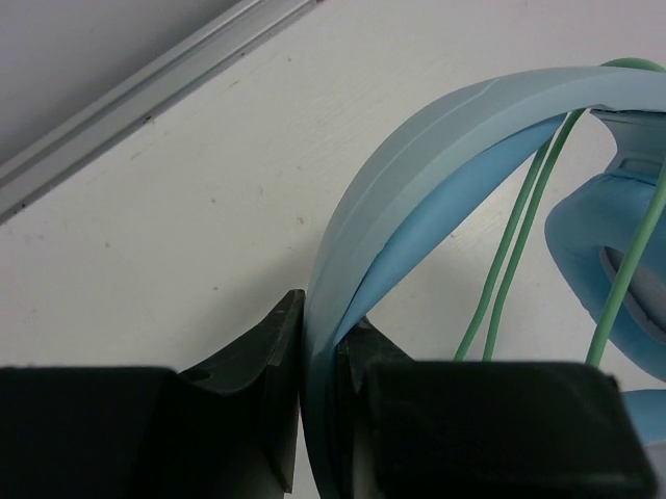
dist the metal rail at [157, 87] to the padded headband at [447, 136]? Roughly is fine. -> about 38 cm
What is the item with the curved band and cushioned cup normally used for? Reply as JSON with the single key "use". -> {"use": "listening to audio"}
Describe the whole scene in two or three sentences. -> A pair of light blue headphones with a green cable is seen up close, with its curved band between dark gripper fingers. Behind it is a pale surface marked with small dark specks. A pale metal rail runs diagonally across the upper left.
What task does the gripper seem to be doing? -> It seems to be grasping a pair of headphones by the band.
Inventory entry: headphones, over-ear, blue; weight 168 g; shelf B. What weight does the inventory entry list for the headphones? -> The listed weight is 168 g.
